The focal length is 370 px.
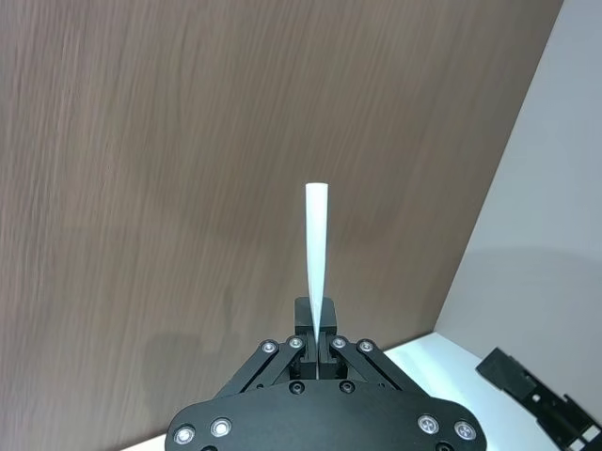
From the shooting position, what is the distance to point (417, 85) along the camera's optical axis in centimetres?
42.9

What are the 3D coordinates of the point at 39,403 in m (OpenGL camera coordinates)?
(-0.193, -0.130, -0.270)

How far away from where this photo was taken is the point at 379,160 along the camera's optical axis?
17.12 inches

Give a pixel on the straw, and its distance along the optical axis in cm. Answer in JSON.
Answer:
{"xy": [316, 254], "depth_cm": 16.4}

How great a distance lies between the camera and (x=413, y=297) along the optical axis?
0.650 meters

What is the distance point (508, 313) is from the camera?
0.627 metres

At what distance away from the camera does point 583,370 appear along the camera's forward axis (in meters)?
0.547

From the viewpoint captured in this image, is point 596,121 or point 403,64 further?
point 596,121

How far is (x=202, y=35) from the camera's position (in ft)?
0.836

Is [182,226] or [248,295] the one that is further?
[248,295]

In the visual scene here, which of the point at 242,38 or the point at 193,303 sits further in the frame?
the point at 193,303

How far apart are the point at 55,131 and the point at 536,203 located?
63.9cm

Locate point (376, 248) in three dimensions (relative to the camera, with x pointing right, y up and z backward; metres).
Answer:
(0.105, -0.029, -0.506)

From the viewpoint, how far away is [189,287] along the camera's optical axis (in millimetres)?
325

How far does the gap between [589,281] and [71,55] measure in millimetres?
669

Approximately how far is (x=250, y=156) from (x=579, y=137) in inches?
20.06

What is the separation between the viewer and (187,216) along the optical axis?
0.298 metres

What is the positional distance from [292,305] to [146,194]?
22.4cm
